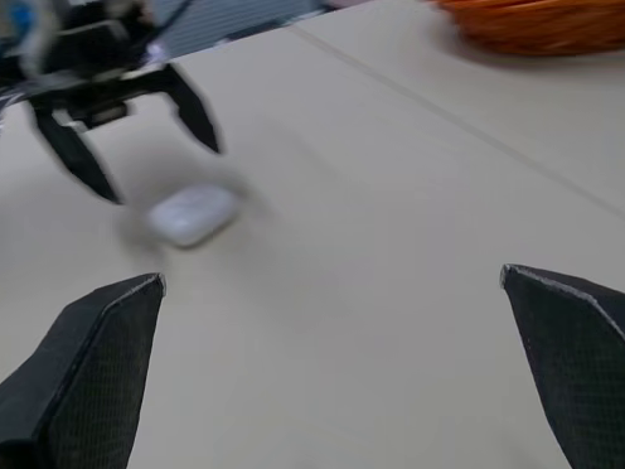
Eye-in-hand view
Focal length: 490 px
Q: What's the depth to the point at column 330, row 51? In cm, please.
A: The depth is 59.4 cm.
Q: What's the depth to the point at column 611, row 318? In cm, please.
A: The depth is 7.1 cm.
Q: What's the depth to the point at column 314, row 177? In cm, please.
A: The depth is 36.6 cm.
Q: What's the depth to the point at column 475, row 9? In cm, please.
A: The depth is 45.5 cm.
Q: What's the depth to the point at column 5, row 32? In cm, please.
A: The depth is 27.2 cm.
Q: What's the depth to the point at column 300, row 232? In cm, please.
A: The depth is 31.7 cm.
